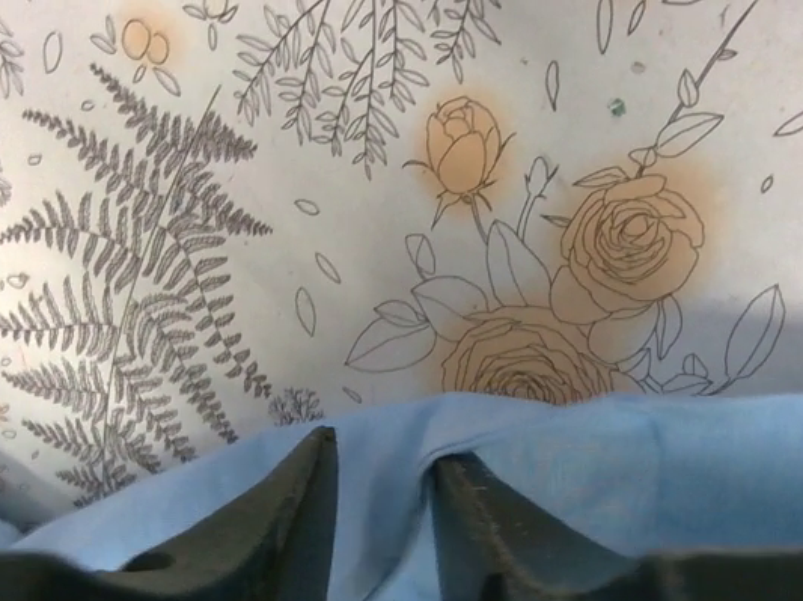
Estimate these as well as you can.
Would moving the gripper 4.2 centimeters in its pointing direction leave it still before the fabric at (148, 223)?
[A] Yes [B] No
A
Should the hand be moved left or right to match up with the fabric at (148, 223)?
[A] right [B] left
B
